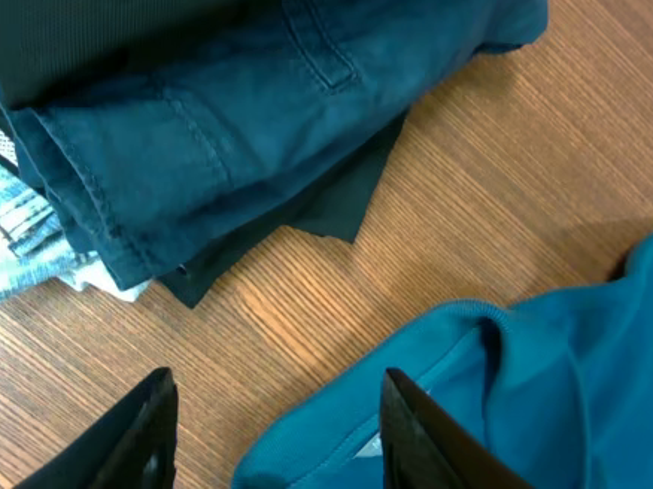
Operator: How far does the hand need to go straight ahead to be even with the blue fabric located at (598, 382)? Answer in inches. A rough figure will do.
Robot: 5 inches along the approach axis.
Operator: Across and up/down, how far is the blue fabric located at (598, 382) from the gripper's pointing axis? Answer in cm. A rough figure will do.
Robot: Move 17 centimeters right and 12 centimeters down.
